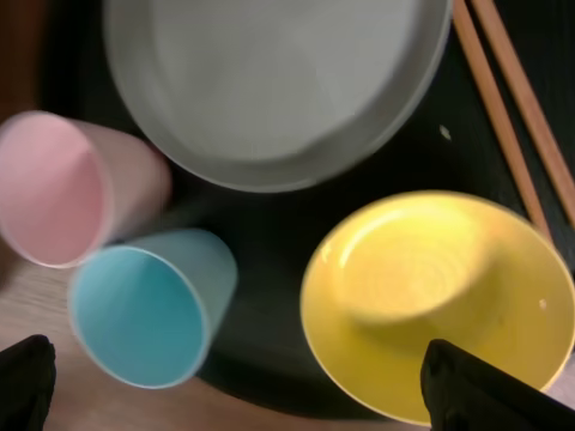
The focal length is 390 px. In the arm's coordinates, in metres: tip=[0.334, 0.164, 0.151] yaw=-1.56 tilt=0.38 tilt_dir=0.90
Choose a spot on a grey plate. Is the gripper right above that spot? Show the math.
Grey plate: pixel (272, 85)
Spot straight below the gripper: (311, 225)
Offset right in the image ≈ -0.026 m
Offset up in the image ≈ 0.084 m
Image right, in the arm's axes = (cos(yaw), sin(yaw)) = (cos(-1.56), sin(-1.56)) = (0.011, -1.000)
Image up, in the arm's axes = (-sin(yaw), cos(yaw)) = (1.000, 0.011)
Move = offset right × image right + offset up × image up = -0.026 × (0.011, -1.000) + 0.084 × (1.000, 0.011) = (0.084, 0.027) m
Target = tip + move = (0.334, 0.164) + (0.084, 0.027) = (0.418, 0.191) m
Distance to move = √(0.084² + 0.027²) = 0.088 m
Lined up (within 0.02 m)? 0.088 ≥ 0.02, so no
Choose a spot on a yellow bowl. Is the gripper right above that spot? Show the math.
Yellow bowl: pixel (433, 268)
Spot straight below the gripper: (311, 225)
Offset right in the image ≈ 0.070 m
Offset up in the image ≈ -0.020 m
Image right, in the arm's axes = (cos(yaw), sin(yaw)) = (cos(-1.56), sin(-1.56)) = (0.011, -1.000)
Image up, in the arm's axes = (-sin(yaw), cos(yaw)) = (1.000, 0.011)
Move = offset right × image right + offset up × image up = 0.070 × (0.011, -1.000) + (-0.020) × (1.000, 0.011) = (-0.019, -0.070) m
Target = tip + move = (0.334, 0.164) + (-0.019, -0.070) = (0.315, 0.094) m
Distance to move = √((-0.019)² + (-0.070)²) = 0.073 m
Lined up (within 0.02 m)? 0.073 ≥ 0.02, so no
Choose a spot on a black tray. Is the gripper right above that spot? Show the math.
Black tray: pixel (261, 366)
Spot straight below the gripper: (311, 225)
Offset right in the image ≈ -0.030 m
Offset up in the image ≈ -0.105 m
Image right, in the arm's axes = (cos(yaw), sin(yaw)) = (cos(-1.56), sin(-1.56)) = (0.011, -1.000)
Image up, in the arm's axes = (-sin(yaw), cos(yaw)) = (1.000, 0.011)
Move = offset right × image right + offset up × image up = -0.030 × (0.011, -1.000) + (-0.105) × (1.000, 0.011) = (-0.105, 0.029) m
Target = tip + move = (0.334, 0.164) + (-0.105, 0.029) = (0.229, 0.193) m
Distance to move = √((-0.105)² + 0.029²) = 0.109 m
Lined up (within 0.02 m)? 0.109 ≥ 0.02, so no
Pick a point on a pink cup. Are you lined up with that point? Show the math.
Pink cup: pixel (78, 178)
Spot straight below the gripper: (311, 225)
Offset right in the image ≈ -0.141 m
Offset up in the image ≈ 0.028 m
Image right, in the arm's axes = (cos(yaw), sin(yaw)) = (cos(-1.56), sin(-1.56)) = (0.011, -1.000)
Image up, in the arm's axes = (-sin(yaw), cos(yaw)) = (1.000, 0.011)
Move = offset right × image right + offset up × image up = -0.141 × (0.011, -1.000) + 0.028 × (1.000, 0.011) = (0.026, 0.141) m
Target = tip + move = (0.334, 0.164) + (0.026, 0.141) = (0.360, 0.305) m
Distance to move = √(0.026² + 0.141²) = 0.143 m
Lined up (within 0.02 m)? 0.143 ≥ 0.02, so no
